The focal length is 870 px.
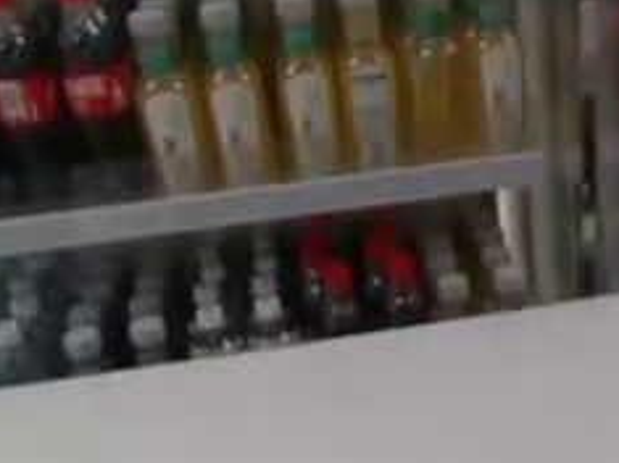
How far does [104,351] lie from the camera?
1.07 m

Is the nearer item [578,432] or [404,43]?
[578,432]

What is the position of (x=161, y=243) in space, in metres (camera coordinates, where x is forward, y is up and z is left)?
(1.256, -0.019, 0.199)

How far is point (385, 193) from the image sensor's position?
0.98 meters

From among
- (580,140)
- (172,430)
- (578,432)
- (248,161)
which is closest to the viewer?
(578,432)

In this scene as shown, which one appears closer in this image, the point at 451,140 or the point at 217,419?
the point at 217,419

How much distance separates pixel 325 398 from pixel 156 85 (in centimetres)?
61.6

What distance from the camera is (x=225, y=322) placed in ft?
3.48

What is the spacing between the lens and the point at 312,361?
45.0cm

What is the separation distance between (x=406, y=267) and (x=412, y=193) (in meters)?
0.10

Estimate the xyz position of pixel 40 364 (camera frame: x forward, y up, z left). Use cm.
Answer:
(105.3, -15.7, 30.6)

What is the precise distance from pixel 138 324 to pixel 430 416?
0.72 metres

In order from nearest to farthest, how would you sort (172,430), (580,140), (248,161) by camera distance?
(172,430) < (580,140) < (248,161)

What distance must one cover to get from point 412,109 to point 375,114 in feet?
0.15

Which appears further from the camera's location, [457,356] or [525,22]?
[525,22]

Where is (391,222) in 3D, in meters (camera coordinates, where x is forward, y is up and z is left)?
(1.162, 0.011, -0.113)

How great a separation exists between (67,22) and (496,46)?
448mm

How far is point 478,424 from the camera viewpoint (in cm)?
37.6

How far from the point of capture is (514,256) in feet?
3.92

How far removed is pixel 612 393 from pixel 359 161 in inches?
24.97

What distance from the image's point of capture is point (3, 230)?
975mm

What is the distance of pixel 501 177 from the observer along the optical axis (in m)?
0.98

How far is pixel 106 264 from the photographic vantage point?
122.7cm
